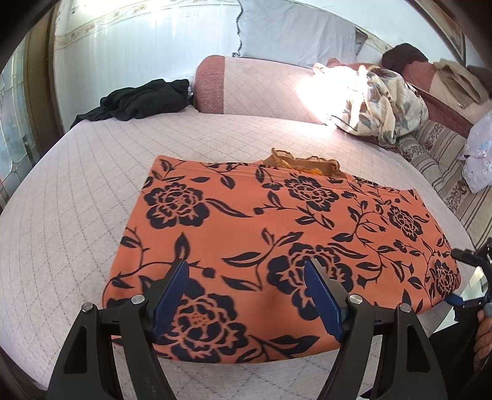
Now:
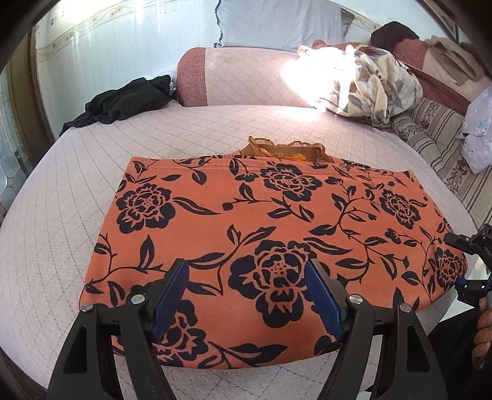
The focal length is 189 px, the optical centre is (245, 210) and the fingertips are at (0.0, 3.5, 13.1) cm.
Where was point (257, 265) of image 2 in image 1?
[291, 264]
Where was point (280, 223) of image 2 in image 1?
[307, 229]
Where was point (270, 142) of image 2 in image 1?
[290, 155]
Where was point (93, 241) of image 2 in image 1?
[116, 234]
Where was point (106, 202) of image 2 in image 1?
[127, 196]
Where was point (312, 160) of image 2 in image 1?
[328, 175]
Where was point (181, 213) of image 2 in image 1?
[215, 213]
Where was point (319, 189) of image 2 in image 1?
[336, 201]
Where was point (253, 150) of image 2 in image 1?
[275, 161]
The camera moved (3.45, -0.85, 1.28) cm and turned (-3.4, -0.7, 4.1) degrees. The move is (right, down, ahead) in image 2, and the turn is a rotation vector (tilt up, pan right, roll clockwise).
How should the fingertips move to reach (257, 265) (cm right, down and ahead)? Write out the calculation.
In image 1: (291, 264)
Lens distortion: small
With the camera's turn undone = (291, 264) rotated by (3.4, 0.7, -4.1) degrees = (296, 249)
Parallax in x = 296 − 257 = 39 px
Pixels from centre = 296 − 245 = 51 px
Depth = (focal length × move right − pixels from centre × move ahead) / parallax = (189 × 3.45 − 51 × 1.28) / 39 = (652.05 − 65.28) / 39 = 586.77 / 39 = 15.0 cm
Right of the camera = (x − centre x) × depth / focal length = (257 − 245) × 15.0 / 189 = 1.0 cm
Down from the camera = (y − centre y) × depth / focal length = (265 − 210) × 15.0 / 189 = 4.4 cm
From the fingertips = (right, down, depth) − fingertips = (1.0, 4.4, 15.0) − (0.0, 3.5, 13.1) = (1.0, 0.9, 1.9) cm
Is that point where the fingertips would close? no
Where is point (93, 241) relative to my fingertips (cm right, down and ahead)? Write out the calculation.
In image 1: (116, 234)
Lens distortion: too large to triangulate
Depth by eye ≈ 17.0 cm
Right of the camera ≈ -18.2 cm
Down from the camera ≈ 3.6 cm
From the fingertips = (right, down, depth) − fingertips = (-18.2, 3.6, 17.0) − (0.0, 3.5, 13.1) = (-18.2, 0.1, 3.9) cm
Is that point where the fingertips would close? no
